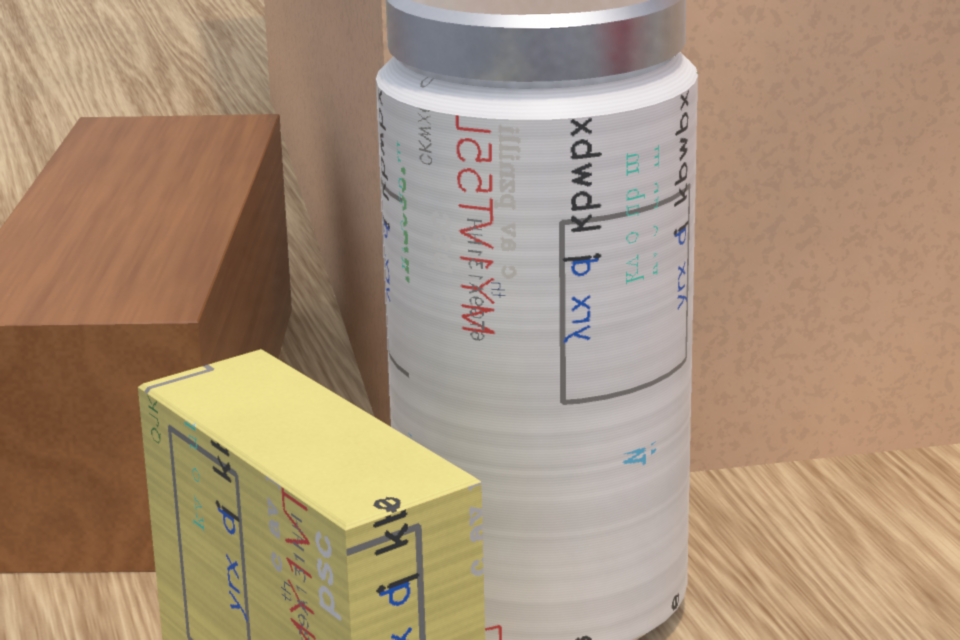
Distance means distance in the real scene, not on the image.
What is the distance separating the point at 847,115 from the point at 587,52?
0.134 m

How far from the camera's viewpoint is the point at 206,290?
0.483 meters

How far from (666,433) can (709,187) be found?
0.094 meters

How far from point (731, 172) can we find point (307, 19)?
21.5cm

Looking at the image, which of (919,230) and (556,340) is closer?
(556,340)

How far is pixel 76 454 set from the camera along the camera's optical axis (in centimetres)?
47.8

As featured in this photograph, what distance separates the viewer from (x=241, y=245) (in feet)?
1.760

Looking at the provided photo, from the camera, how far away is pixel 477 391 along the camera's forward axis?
41.8 cm

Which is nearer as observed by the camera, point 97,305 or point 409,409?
point 409,409

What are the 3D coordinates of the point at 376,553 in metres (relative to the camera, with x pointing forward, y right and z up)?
(0.336, -0.018, -0.040)

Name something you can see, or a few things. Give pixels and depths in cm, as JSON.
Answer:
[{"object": "jar", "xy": [548, 292], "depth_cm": 40.7}]

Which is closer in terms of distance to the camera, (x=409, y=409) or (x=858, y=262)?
(x=409, y=409)

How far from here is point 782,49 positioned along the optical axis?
19.45 inches

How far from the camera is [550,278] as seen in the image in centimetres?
40.5

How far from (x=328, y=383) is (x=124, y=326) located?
0.136 meters

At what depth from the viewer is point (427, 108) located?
40.1 centimetres

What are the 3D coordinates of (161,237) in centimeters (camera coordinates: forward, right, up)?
(51.9, -8.4, 2.2)

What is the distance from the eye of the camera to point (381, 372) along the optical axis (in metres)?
0.543
